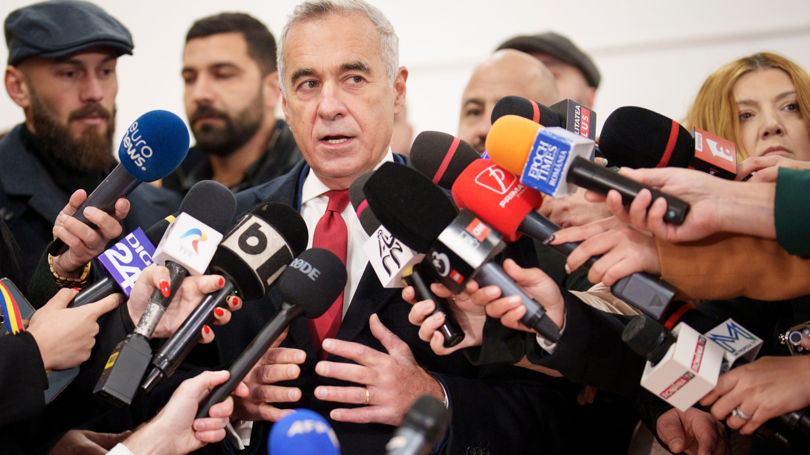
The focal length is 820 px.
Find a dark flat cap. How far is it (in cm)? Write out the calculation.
Pixel: (557, 52)
Endpoints: (515, 36), (601, 76)
Size in pixels = √((601 - 515)² + (76 - 36)²) = 95 px
Real size ≈ 20.1 cm
Distance from the camera = focal length × real size / size in pixels = 820 × 20.1 / 95 = 173.5 cm
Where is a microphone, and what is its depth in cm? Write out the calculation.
Pixel: (524, 219)
Endpoints: (459, 175), (668, 307)
Size in pixels = √((668 - 459)² + (307 - 175)²) = 247 px
Real size ≈ 24.2 cm
Distance from the camera = focal length × real size / size in pixels = 820 × 24.2 / 247 = 80.3 cm
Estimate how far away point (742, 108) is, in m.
1.134
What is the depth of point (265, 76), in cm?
188.3
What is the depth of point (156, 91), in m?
2.463
